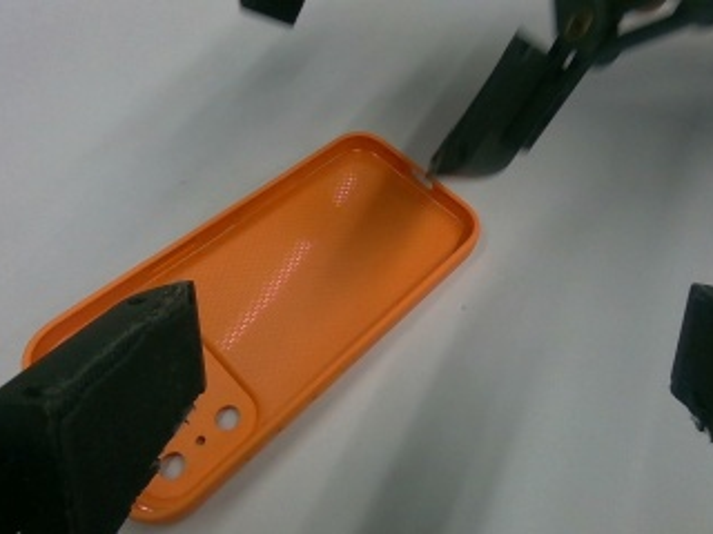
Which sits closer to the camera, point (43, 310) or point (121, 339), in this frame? point (121, 339)
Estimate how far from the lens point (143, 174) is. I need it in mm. 213
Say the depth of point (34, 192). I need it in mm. 208
